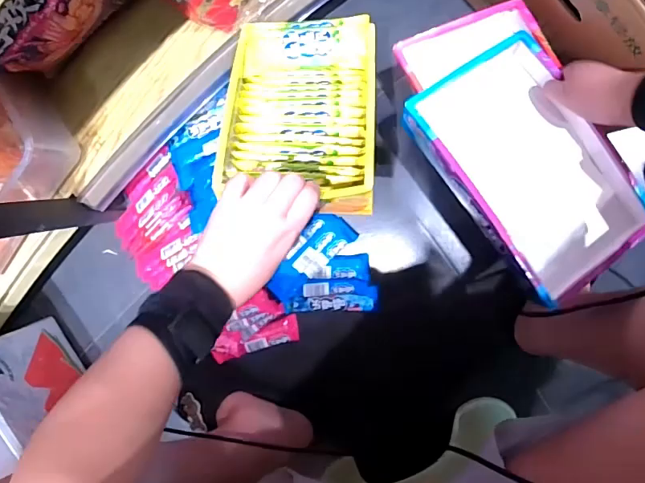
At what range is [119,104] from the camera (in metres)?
0.601

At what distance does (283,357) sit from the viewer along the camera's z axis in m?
0.713

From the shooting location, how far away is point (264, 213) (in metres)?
0.402

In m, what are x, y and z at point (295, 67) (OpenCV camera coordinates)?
(-0.031, -0.192, 0.520)

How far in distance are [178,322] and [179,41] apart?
1.301ft

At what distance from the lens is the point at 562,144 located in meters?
0.465

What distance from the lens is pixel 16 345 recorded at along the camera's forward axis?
2.174ft

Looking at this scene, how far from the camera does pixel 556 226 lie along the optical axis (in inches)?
18.18

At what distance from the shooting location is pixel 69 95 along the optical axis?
61.8 cm

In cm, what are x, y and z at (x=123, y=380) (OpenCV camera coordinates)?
(-13.7, 9.0, 30.9)

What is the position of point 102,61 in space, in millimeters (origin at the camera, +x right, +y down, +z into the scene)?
(-302, -259, 607)

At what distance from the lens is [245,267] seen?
40.4 cm

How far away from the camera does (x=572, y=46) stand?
0.462 m
